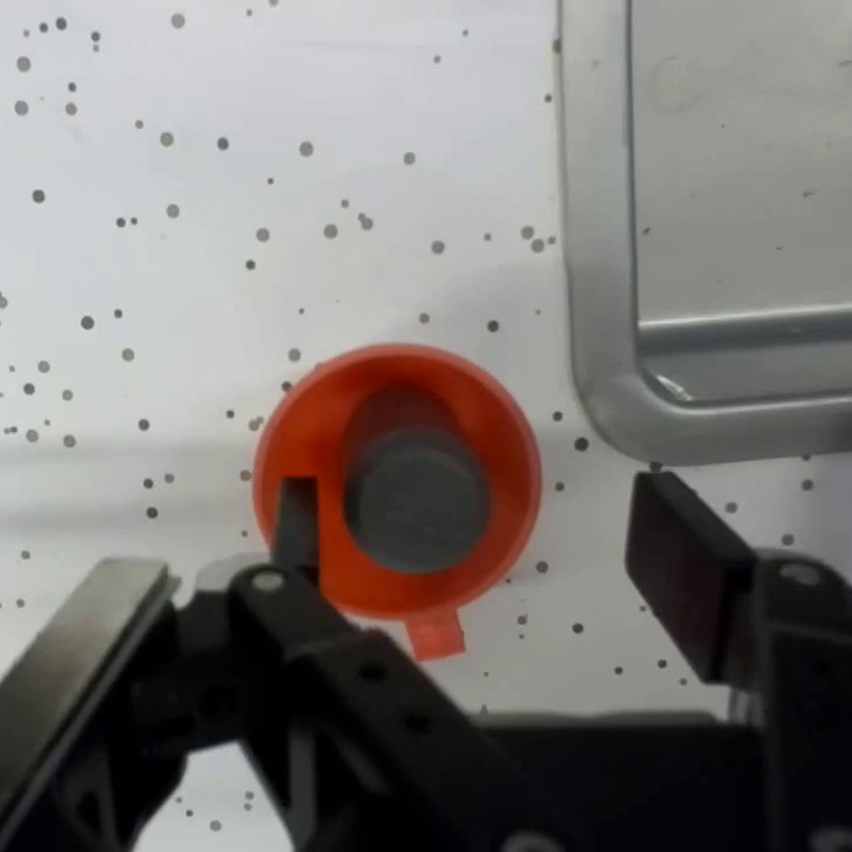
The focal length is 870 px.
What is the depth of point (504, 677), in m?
0.230
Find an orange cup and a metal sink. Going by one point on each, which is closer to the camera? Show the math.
Orange cup: pixel (516, 472), depth ≈ 17.5 cm
Metal sink: pixel (598, 297), depth ≈ 20.2 cm
Comparison: 17.5 < 20.2
Closer to the camera: orange cup
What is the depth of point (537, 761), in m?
0.089
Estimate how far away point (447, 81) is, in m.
0.196
